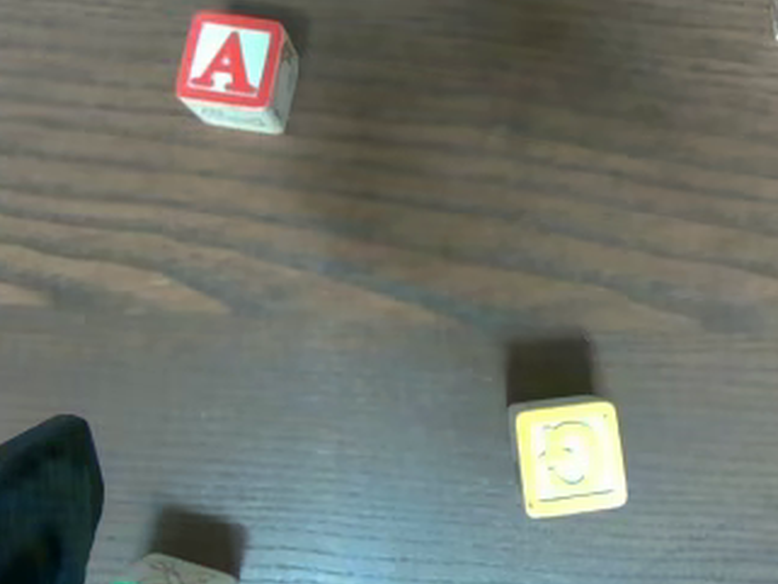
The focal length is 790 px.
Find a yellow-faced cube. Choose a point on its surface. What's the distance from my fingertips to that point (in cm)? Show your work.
Where the fingertips would meet: at (470, 462), depth ≈ 9.5 cm
Yellow-faced cube: at (565, 442), depth ≈ 23.1 cm
Forward = object depth - fingertip depth = 23.1 - 9.5 = 13.6 cm
Right of the fingertips ≈ 2.7 cm
Down from the fingertips ≈ 4.2 cm
Total distance = √(forward² + right² + down²) = √(13.6² + 2.7² + 4.2²) = 14.5 cm
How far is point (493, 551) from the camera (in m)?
0.252
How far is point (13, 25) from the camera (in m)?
0.280
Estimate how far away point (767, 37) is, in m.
0.293
